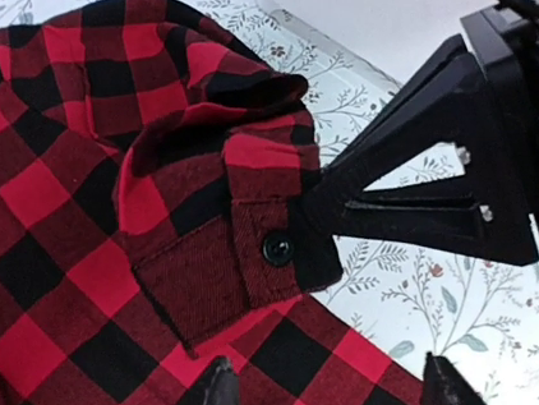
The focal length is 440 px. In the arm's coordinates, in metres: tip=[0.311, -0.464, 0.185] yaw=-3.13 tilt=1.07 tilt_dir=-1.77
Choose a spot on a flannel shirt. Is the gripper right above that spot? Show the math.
Flannel shirt: at (56, 196)
Going straight down, the gripper lands at: (228, 394)
Gap right in the picture ≈ -0.131 m
Gap up in the picture ≈ 0.111 m
Picture right, in the arm's axes = (cos(yaw), sin(yaw)) = (cos(-3.13), sin(-3.13)) = (-1.000, -0.012)
Picture up, in the arm's axes = (-sin(yaw), cos(yaw)) = (0.012, -1.000)
Move = gap right × picture right + gap up × picture up = -0.131 × (-1.000, -0.012) + 0.111 × (0.012, -1.000) = (0.132, -0.109) m
Goal = tip + move = (0.311, -0.464) + (0.132, -0.109) = (0.443, -0.573) m
Distance to move = √(0.132² + (-0.109)²) = 0.171 m
Lined up (within 0.02 m)? 0.171 ≥ 0.02, so no
